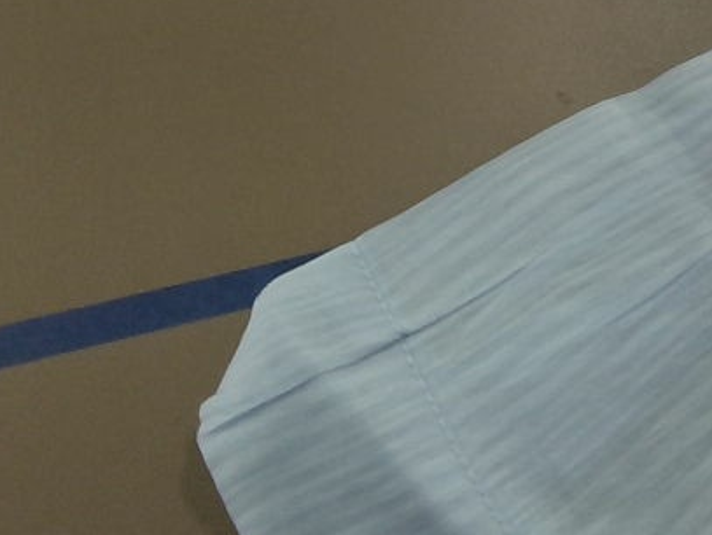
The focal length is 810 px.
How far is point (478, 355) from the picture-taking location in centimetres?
18.2

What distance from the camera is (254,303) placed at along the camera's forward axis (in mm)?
187

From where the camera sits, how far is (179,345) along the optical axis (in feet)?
0.607

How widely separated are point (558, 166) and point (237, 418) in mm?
98

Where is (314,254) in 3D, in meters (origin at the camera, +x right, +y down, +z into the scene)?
(-0.010, -0.003, 0.194)

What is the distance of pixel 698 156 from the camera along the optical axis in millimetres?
203

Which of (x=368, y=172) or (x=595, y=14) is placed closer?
(x=368, y=172)

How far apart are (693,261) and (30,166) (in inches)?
6.39

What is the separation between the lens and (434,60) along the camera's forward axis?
21.6cm

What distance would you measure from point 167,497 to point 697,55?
176mm

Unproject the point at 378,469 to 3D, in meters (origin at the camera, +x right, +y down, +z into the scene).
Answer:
(0.005, 0.042, 0.172)

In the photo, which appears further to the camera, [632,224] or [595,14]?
[595,14]

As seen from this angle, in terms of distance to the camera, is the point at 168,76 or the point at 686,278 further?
the point at 168,76

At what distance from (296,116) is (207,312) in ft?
0.184

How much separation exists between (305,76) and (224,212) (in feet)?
0.146

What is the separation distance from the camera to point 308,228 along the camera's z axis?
19.6 cm

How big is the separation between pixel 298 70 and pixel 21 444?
111mm

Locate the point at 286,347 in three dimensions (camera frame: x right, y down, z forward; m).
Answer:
(-0.015, 0.017, 0.182)

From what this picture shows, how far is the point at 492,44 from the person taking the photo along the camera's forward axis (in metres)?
0.218

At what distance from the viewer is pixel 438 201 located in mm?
198

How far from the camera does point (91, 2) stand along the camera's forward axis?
0.223 meters
